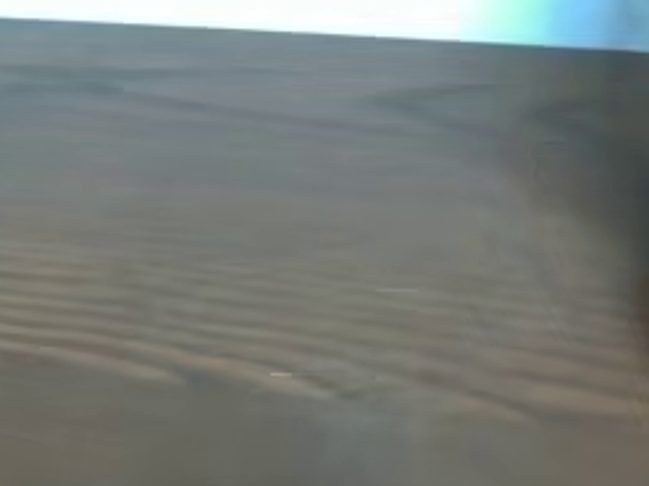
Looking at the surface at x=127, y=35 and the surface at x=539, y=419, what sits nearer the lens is the surface at x=539, y=419.
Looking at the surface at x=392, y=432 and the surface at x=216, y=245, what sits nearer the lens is the surface at x=392, y=432.
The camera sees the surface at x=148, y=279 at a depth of 0.386 meters.
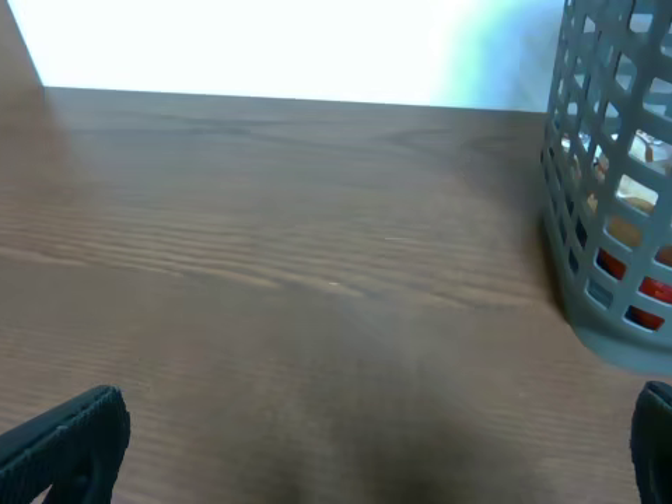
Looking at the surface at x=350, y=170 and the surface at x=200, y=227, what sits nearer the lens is the surface at x=200, y=227.
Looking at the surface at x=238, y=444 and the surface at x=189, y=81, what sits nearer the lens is the surface at x=238, y=444.
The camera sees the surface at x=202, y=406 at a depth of 0.263 meters.
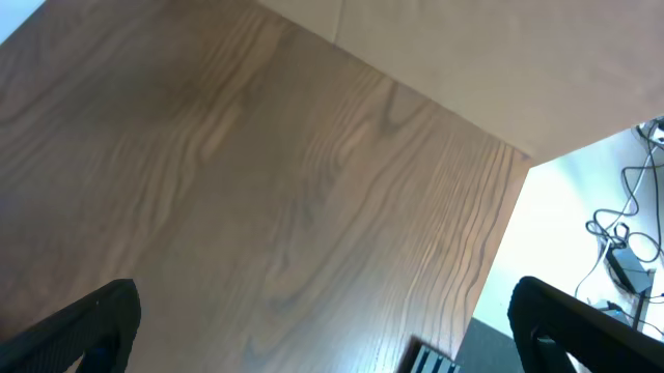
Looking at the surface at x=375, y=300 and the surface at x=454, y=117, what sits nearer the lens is the surface at x=375, y=300.
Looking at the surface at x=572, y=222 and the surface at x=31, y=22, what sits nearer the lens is the surface at x=31, y=22.
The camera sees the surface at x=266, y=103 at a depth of 0.524 meters.
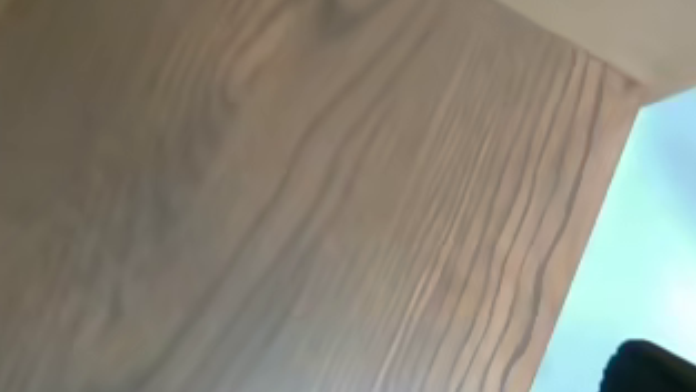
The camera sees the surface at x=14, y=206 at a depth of 0.449 meters.
